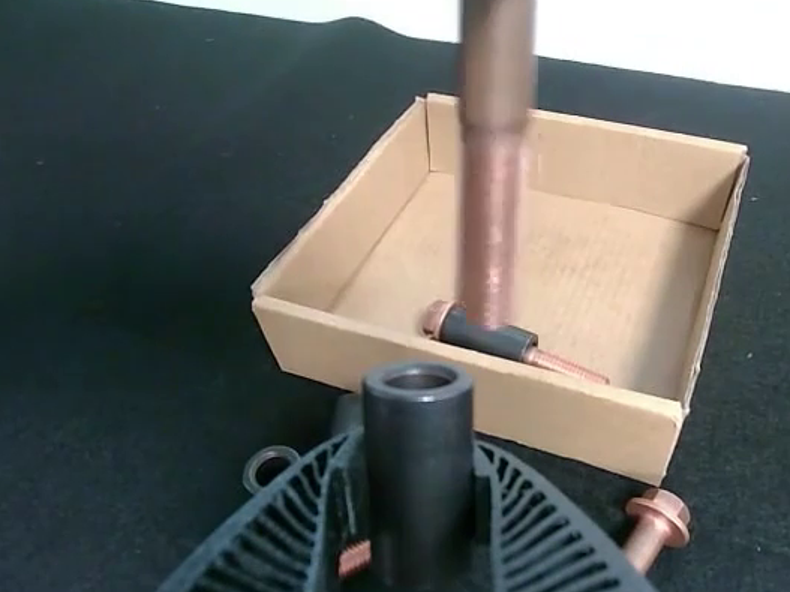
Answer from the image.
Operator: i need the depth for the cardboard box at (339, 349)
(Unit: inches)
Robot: The camera is 9 in from the cardboard box at (339, 349).
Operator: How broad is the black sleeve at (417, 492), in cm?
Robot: My estimate is 2 cm.
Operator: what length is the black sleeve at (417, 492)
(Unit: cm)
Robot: It measures roughly 4 cm.
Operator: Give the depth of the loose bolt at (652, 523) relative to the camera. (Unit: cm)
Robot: Around 21 cm.
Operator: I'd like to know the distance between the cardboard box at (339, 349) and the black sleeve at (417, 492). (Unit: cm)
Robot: ~13 cm
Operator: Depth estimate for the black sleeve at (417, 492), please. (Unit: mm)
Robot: Around 115 mm.
